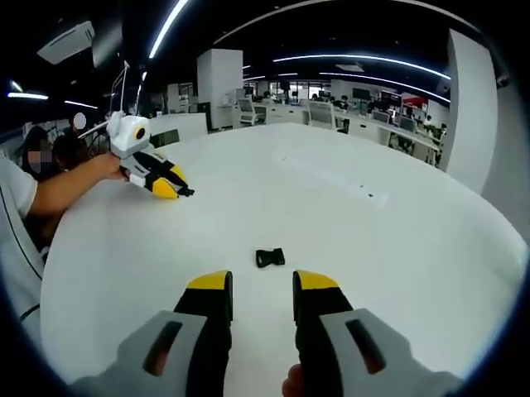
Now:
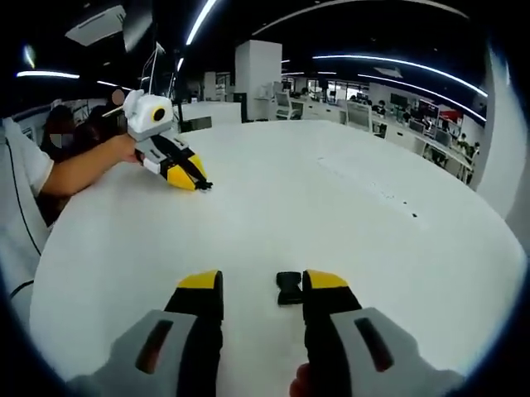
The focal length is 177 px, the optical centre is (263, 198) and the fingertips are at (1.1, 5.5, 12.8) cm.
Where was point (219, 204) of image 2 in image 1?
[200, 210]
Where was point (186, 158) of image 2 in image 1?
[168, 170]
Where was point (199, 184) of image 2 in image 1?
[181, 192]
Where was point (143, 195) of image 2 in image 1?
[130, 208]
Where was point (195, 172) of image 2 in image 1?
[178, 181]
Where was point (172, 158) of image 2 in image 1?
[155, 171]
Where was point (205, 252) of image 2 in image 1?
[194, 256]
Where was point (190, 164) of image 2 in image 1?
[173, 174]
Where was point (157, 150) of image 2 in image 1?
[140, 166]
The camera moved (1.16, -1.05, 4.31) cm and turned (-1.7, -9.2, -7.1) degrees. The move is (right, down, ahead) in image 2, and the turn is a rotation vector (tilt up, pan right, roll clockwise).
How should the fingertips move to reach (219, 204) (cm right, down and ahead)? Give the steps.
Match in image 1: (200, 210)
Lens distortion: too large to triangulate
Estimated depth ≈ 22.6 cm
Right of the camera ≈ -5.9 cm
Down from the camera ≈ 0.8 cm
From the fingertips = (right, down, depth) - fingertips = (-5.9, 0.8, 22.6) - (1.1, 5.5, 12.8) = (-7.0, -4.7, 9.8) cm
Would the fingertips close on that exact spot? no
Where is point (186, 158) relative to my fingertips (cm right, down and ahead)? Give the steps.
Match in image 1: (168, 170)
Lens distortion: too large to triangulate
Estimated depth ≈ 26.2 cm
Right of the camera ≈ -12.5 cm
Down from the camera ≈ -6.5 cm
From the fingertips = (right, down, depth) - fingertips = (-12.5, -6.5, 26.2) - (1.1, 5.5, 12.8) = (-13.6, -12.0, 13.4) cm
Would the fingertips close on that exact spot? no
